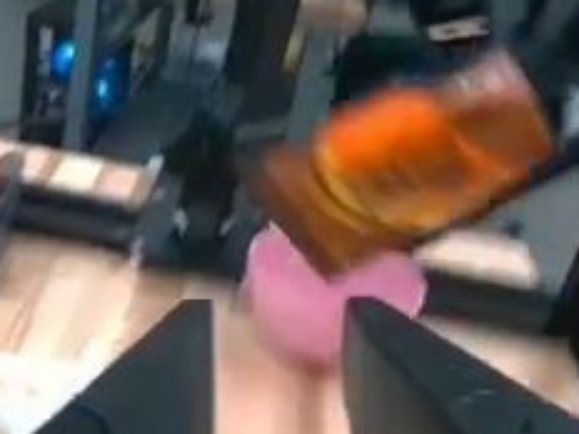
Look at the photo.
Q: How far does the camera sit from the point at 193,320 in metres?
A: 0.096 m
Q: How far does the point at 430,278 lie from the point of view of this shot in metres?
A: 0.831 m
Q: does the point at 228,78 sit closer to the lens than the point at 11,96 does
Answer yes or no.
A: yes
